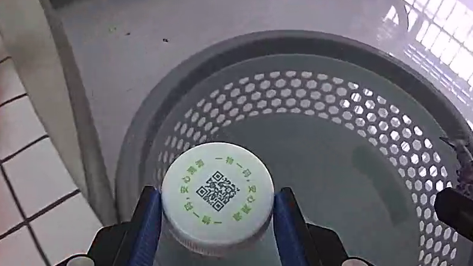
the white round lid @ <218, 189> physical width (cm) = 3.7
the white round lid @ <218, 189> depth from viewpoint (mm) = 119
